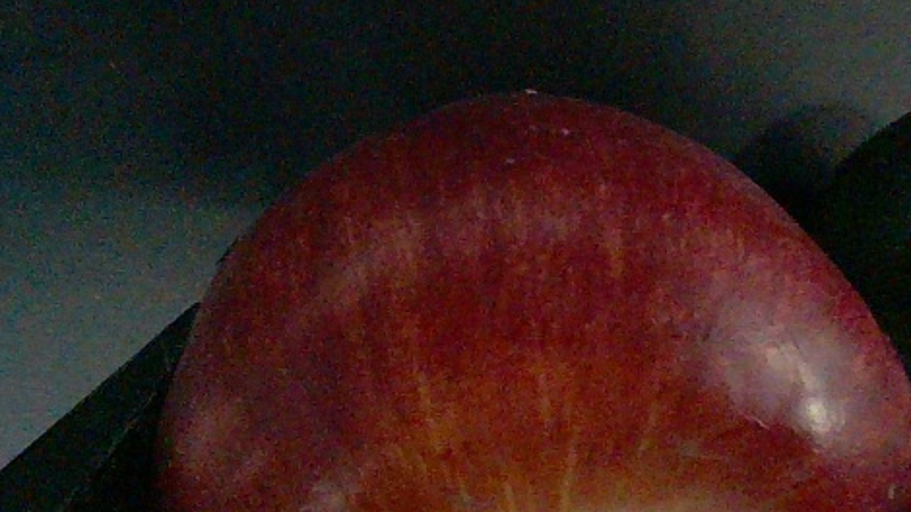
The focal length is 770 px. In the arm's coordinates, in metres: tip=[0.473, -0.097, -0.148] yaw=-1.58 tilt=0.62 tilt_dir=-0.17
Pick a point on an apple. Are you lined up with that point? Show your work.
Apple: at (524, 367)
Where the gripper would land, going straight down: (510, 335)
Gap right in the picture ≈ -0.007 m
Gap up in the picture ≈ 0.003 m
Picture right, in the arm's axes = (cos(yaw), sin(yaw)) = (cos(-1.58), sin(-1.58)) = (-0.009, -1.000)
Picture up, in the arm's axes = (-sin(yaw), cos(yaw)) = (1.000, -0.009)
Move = gap right × picture right + gap up × picture up = -0.007 × (-0.009, -1.000) + 0.003 × (1.000, -0.009) = (0.003, 0.007) m
Goal = tip + move = (0.473, -0.097) + (0.003, 0.007) = (0.476, -0.090) m
Length of the move = √(0.003² + 0.007²) = 0.008 m
Lined up (within 0.02 m)? 0.008 < 0.02, so yes
